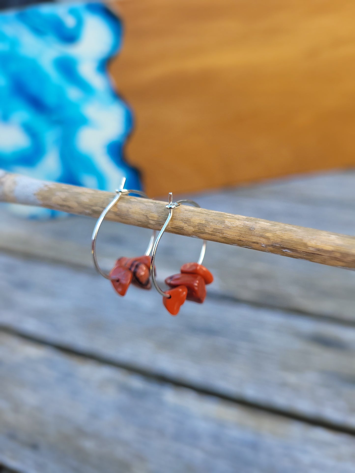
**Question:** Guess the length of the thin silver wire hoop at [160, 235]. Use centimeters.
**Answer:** 2.0 centimeters.

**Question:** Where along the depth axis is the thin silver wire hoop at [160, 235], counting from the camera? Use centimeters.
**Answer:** 11.6 centimeters.

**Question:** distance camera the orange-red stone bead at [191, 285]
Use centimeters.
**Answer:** 12.5 centimeters.

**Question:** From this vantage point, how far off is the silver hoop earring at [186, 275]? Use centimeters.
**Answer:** 12.7 centimeters.

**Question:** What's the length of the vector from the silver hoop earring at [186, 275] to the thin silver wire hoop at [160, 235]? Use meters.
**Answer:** 0.015 meters.

